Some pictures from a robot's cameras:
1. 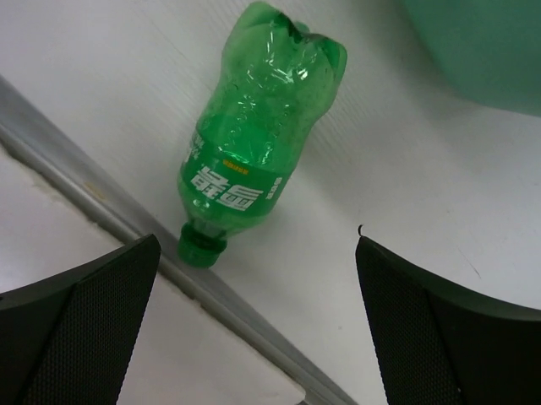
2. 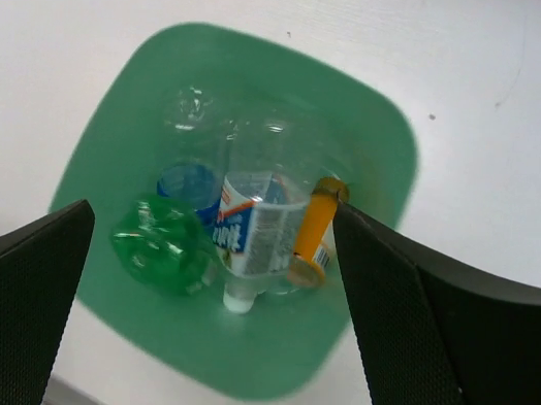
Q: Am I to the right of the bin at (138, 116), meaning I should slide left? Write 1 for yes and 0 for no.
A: 1
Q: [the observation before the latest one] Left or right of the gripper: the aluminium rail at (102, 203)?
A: Left
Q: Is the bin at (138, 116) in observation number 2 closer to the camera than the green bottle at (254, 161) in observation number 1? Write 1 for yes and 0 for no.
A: 0
